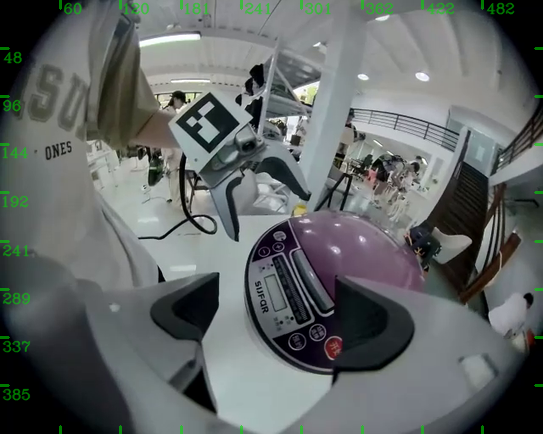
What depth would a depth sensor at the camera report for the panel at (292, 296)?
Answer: 116 mm
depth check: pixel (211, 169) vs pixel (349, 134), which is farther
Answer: pixel (349, 134)
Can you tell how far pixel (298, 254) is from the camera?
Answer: 154 mm
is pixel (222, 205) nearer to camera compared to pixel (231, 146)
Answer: nope
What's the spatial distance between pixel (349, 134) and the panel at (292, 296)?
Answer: 2530 mm
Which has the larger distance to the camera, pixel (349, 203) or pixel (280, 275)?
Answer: pixel (349, 203)
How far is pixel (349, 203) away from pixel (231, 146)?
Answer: 2759 mm
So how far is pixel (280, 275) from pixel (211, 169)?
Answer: 155 mm
